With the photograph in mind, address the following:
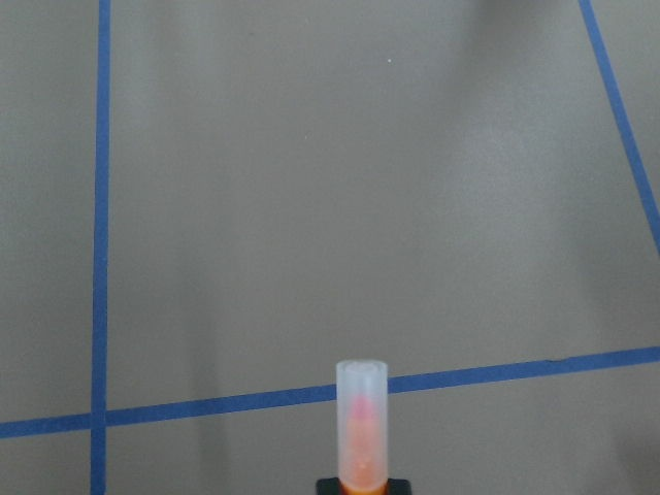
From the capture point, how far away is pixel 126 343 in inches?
12.87

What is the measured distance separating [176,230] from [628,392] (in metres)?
0.33

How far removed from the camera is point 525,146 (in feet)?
1.19

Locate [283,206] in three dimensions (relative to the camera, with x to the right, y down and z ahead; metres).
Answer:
(-0.035, -0.032, 0.353)

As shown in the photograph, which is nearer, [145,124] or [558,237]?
[558,237]

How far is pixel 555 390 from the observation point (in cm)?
31.7

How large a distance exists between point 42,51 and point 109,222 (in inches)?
6.51

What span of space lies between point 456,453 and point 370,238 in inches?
6.02

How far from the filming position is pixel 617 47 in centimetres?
38.6

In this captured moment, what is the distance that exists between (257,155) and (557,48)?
25.7 cm

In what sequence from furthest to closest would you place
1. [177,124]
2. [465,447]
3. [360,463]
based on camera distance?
[177,124]
[465,447]
[360,463]

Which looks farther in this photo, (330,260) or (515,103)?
(515,103)

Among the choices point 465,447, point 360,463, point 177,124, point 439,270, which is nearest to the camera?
point 360,463

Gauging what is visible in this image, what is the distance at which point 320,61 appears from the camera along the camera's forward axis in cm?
38.5

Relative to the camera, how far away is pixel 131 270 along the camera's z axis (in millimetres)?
341

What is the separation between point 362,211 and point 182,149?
0.15 meters

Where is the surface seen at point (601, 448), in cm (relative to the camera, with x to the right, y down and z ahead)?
(17.5, 12.8, 30.7)

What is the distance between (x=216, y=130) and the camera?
14.54 inches

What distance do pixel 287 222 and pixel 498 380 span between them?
0.596ft

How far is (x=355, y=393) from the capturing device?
150 mm

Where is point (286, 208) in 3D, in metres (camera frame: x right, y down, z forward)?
(-0.032, -0.030, 0.352)

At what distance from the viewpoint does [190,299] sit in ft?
1.10

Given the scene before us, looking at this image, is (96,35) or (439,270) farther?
(96,35)
